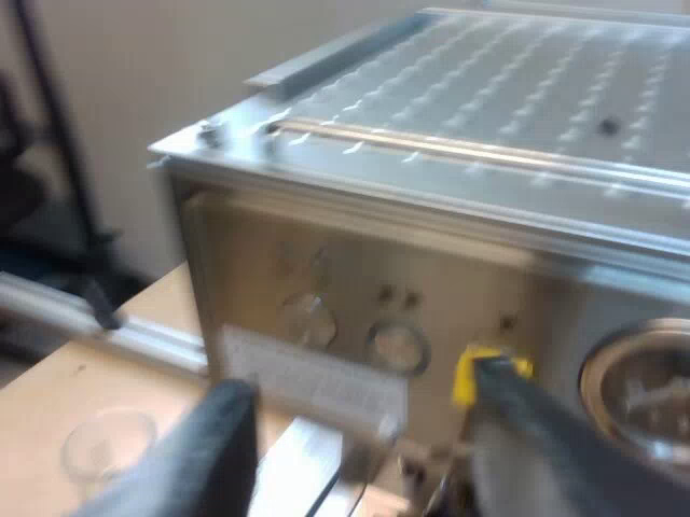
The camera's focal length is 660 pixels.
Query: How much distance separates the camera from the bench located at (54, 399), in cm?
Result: About 57.6 cm
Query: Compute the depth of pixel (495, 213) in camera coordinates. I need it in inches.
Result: About 6.7 in
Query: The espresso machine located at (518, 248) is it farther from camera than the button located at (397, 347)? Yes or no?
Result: No
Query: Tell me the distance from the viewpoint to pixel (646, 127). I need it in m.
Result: About 0.219 m
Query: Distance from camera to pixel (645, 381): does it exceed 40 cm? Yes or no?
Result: No
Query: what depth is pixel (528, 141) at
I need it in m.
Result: About 0.211 m
